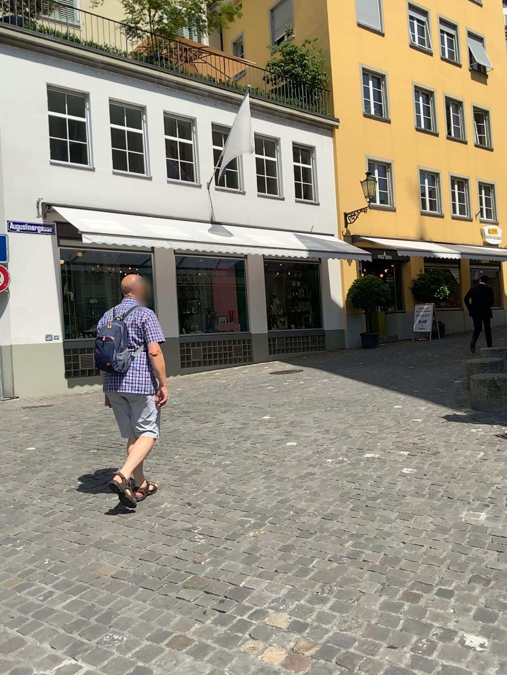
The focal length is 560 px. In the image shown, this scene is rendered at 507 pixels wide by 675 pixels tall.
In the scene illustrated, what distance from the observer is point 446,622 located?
2359 millimetres

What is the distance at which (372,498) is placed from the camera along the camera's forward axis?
3.81 m

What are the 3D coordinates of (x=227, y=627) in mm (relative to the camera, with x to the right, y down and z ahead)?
(-118, 1253, 2412)

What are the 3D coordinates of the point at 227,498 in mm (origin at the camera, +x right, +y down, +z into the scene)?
(-194, 1151, 3973)

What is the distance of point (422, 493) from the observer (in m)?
3.88

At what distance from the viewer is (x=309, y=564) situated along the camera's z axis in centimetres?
293

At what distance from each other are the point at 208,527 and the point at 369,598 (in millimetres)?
1243

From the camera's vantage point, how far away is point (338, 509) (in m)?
3.65

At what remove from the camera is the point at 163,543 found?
130 inches

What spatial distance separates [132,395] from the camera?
4047mm

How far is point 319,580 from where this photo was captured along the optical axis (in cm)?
276

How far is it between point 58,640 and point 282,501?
1789 millimetres

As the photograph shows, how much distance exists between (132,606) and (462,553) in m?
1.71

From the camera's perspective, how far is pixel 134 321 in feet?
13.0

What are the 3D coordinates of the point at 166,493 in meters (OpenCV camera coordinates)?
(-0.66, 1.18, 4.20)
